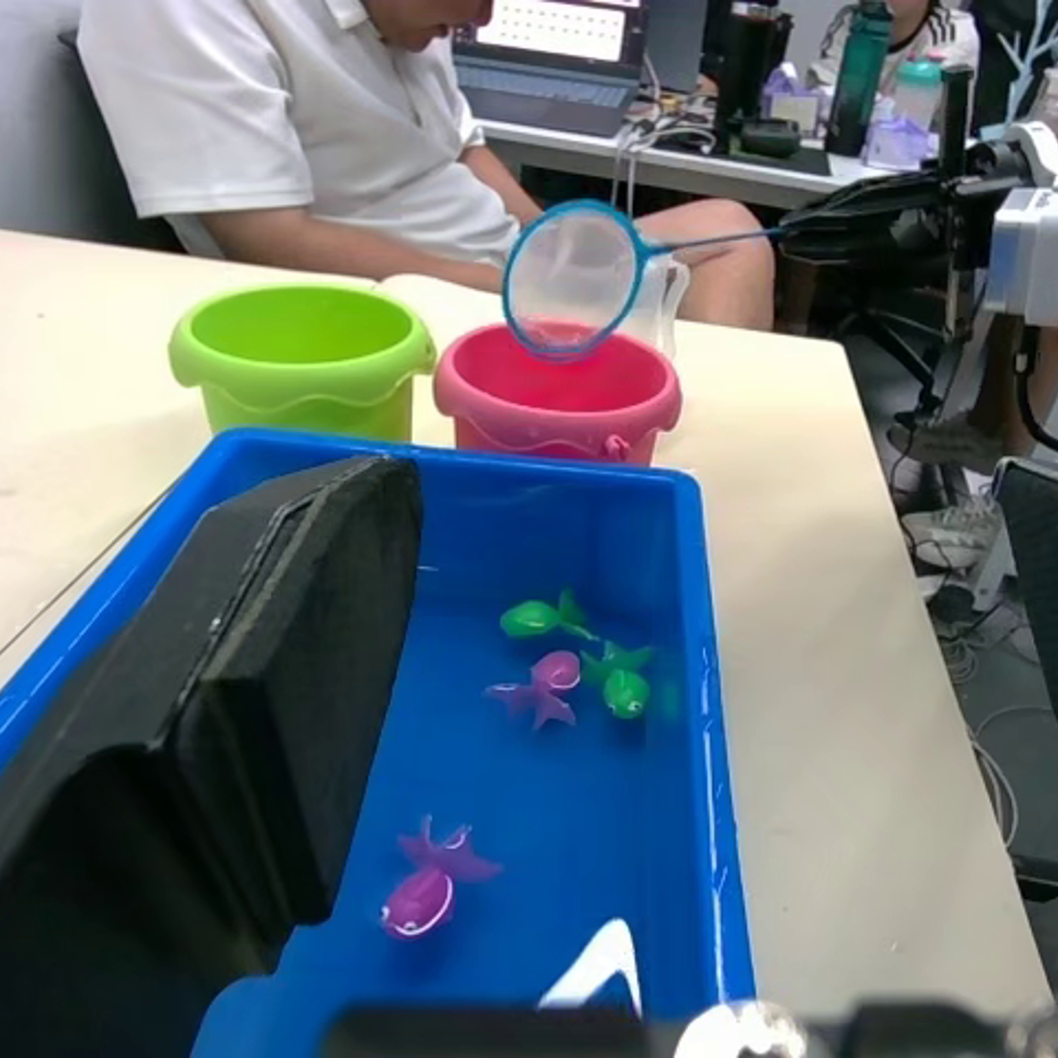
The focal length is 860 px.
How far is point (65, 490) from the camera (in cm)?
41.6
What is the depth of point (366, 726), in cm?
8.0
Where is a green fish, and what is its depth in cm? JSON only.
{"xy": [530, 618], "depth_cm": 34.0}
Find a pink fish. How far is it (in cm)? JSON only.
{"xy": [558, 671], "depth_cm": 31.9}
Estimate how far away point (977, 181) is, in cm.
34.1
